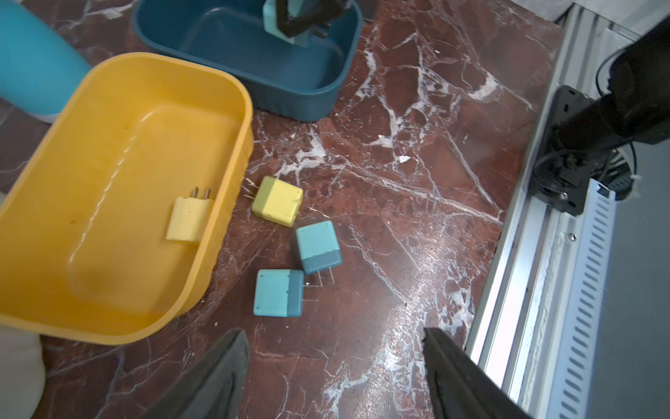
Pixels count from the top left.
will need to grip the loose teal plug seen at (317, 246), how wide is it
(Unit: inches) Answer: 1.7 in.
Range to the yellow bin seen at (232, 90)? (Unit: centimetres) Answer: 25.4 cm.
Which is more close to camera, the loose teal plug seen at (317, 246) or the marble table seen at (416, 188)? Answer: The loose teal plug.
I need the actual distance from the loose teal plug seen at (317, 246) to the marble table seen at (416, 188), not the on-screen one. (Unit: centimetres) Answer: 15.1 cm.
